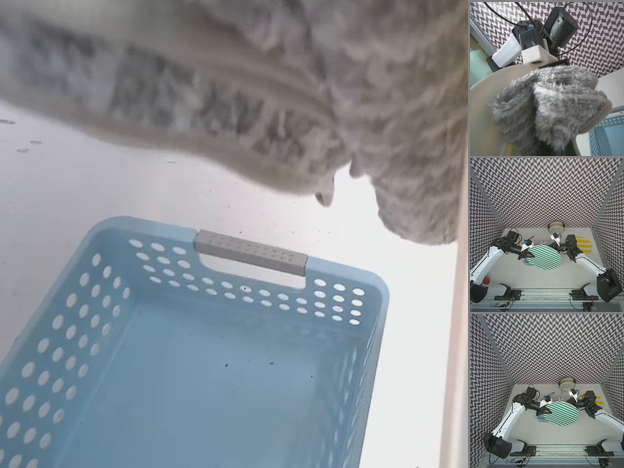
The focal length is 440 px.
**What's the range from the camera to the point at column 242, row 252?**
33.5 cm

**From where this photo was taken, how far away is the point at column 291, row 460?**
33.5 cm

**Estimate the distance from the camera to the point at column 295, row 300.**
36.2 cm

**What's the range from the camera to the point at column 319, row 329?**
37.1 cm

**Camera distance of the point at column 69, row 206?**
48.2 cm

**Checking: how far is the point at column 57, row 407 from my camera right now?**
35.9 cm

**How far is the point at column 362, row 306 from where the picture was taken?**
32.1 cm

